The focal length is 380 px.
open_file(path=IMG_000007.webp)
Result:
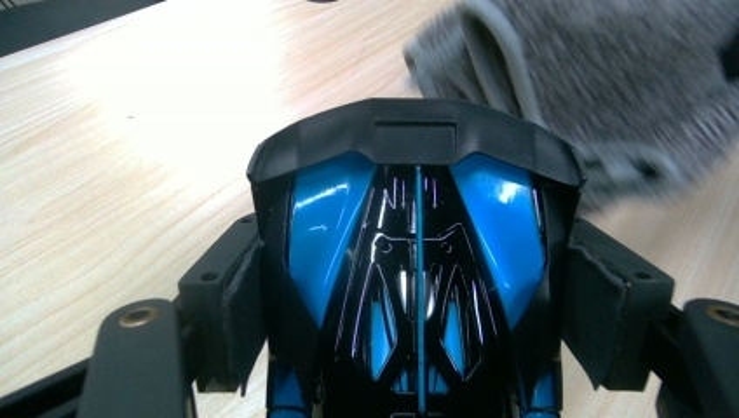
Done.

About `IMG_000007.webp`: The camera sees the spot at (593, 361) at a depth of 2.7 inches.
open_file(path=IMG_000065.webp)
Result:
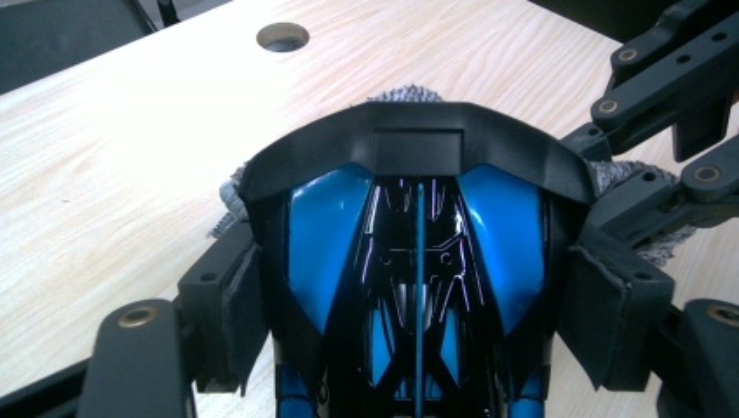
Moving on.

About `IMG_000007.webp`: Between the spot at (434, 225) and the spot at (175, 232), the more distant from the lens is the spot at (175, 232).
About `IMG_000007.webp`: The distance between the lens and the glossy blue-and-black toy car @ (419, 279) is 2.9 inches.
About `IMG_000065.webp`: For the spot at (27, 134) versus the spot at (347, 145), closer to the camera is the spot at (347, 145).
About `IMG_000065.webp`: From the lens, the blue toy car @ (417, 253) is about 3.0 inches away.
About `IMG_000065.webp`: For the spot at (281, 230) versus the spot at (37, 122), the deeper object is the spot at (37, 122).
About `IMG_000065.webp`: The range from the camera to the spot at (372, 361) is 3.0 inches.
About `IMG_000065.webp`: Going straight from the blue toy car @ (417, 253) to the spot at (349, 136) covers 1.0 inches.
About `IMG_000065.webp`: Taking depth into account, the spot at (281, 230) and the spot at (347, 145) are 0.9 inches apart.
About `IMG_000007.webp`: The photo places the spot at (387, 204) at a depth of 2.9 inches.
